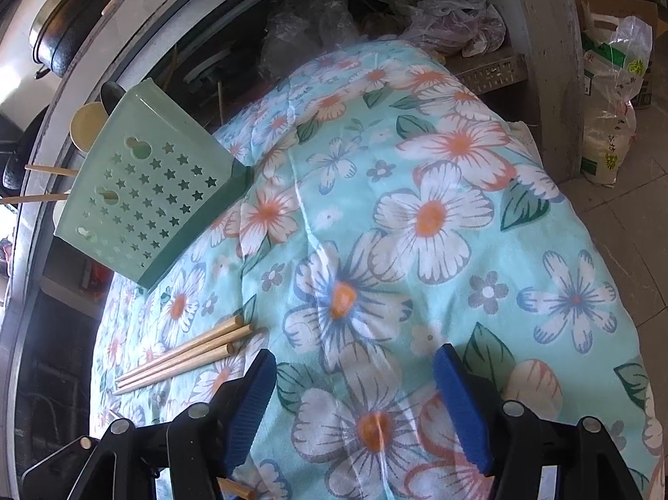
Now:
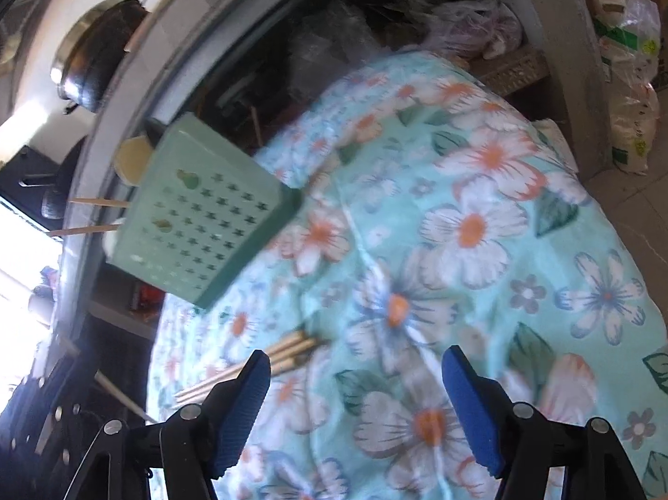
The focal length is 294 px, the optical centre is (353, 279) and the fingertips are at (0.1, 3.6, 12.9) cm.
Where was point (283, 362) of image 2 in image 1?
[218, 350]
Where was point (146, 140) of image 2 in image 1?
[103, 105]
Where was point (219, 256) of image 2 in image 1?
[163, 233]
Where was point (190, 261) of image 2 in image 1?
[135, 236]
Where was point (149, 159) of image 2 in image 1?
[103, 125]
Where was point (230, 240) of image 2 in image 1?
[176, 216]
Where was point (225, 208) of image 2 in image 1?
[173, 181]
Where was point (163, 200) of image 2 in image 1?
[111, 169]
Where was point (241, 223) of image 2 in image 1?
[188, 198]
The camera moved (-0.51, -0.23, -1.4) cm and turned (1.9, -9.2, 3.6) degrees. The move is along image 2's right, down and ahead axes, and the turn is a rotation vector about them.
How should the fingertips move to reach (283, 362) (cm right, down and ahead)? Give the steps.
Same point in image 1: (218, 350)
Lens distortion: too large to triangulate
Estimated depth ≈ 18.6 cm
Right of the camera ≈ -4.6 cm
Down from the camera ≈ 5.5 cm
Offset = (right, down, depth) − fingertips = (-4.6, 5.5, 18.6) − (0.1, 3.6, 12.9) = (-4.7, 1.9, 5.7) cm
Is that point where the fingertips would close? no
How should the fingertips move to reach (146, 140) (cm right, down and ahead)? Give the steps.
Same point in image 1: (103, 105)
Lens distortion: too large to triangulate
Estimated depth ≈ 19.7 cm
Right of the camera ≈ -19.0 cm
Down from the camera ≈ -12.8 cm
Offset = (right, down, depth) − fingertips = (-19.0, -12.8, 19.7) − (0.1, 3.6, 12.9) = (-19.1, -16.4, 6.8) cm
Is that point where the fingertips would close? no
